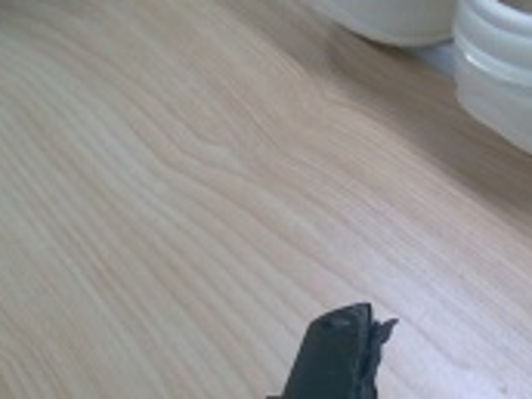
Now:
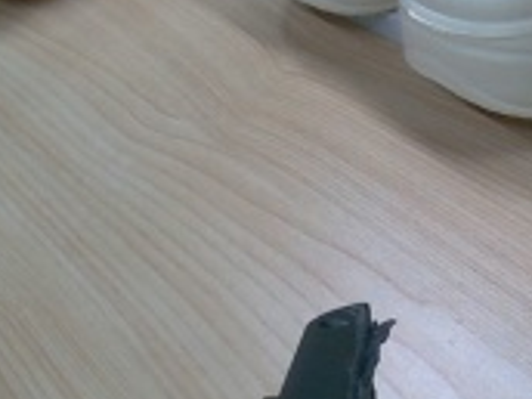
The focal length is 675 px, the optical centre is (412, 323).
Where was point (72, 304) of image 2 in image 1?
[98, 341]
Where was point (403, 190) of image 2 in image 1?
[448, 238]
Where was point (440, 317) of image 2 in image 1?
[483, 384]
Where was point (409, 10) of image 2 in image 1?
[466, 53]
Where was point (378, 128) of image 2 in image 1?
[424, 168]
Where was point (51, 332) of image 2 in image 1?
[74, 370]
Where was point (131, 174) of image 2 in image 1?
[165, 203]
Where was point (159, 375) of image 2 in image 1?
out of view
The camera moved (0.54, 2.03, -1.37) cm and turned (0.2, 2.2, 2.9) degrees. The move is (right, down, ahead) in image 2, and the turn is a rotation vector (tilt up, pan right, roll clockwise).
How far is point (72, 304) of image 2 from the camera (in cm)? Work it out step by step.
In image 1: (98, 341)
Lens distortion: small
With the camera's turn undone = (98, 341) rotated by (-0.2, -2.2, -2.9) degrees = (67, 361)
Shift in y = 361 - 304 = 57 px
Pixels from centre = 361 - 323 = 38 px
Depth = (focal length * move down - pixels from centre * move ahead) / shift = (675 * 2.03 - 38 * (-1.37)) / 57 = (1370.25 - (-52.06)) / 57 = 1422.31 / 57 = 25.0 cm
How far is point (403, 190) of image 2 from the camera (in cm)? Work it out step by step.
In image 1: (448, 238)
Lens distortion: small
With the camera's turn undone = (448, 238) rotated by (-0.2, -2.2, -2.9) degrees = (418, 239)
Shift in y = 239 - 190 = 49 px
Pixels from centre = 239 - 323 = -84 px
Depth = (focal length * move down - pixels from centre * move ahead) / shift = (675 * 2.03 - (-84) * (-1.37)) / 49 = (1370.25 - 115.08) / 49 = 1255.17 / 49 = 25.6 cm
